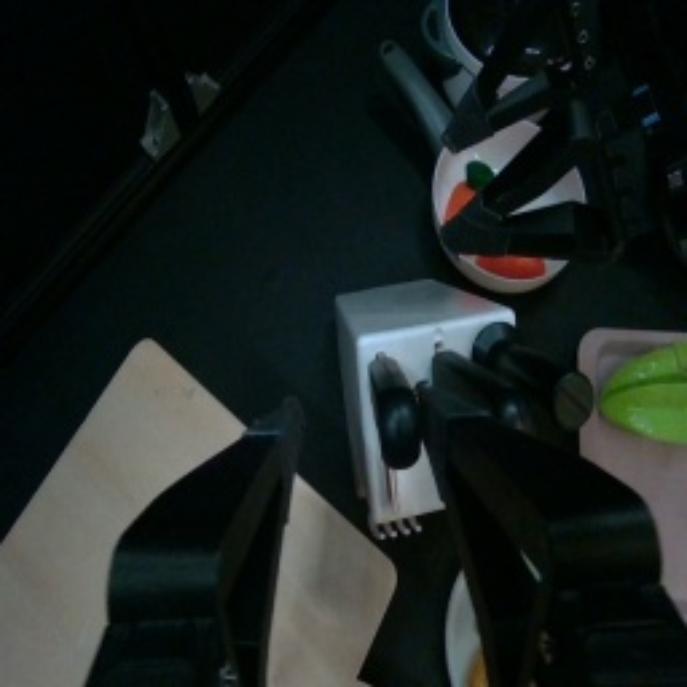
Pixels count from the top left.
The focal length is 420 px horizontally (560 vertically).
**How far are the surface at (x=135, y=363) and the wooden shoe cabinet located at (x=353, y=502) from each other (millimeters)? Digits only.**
not found

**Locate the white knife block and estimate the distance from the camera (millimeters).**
(x=409, y=344), 194 mm

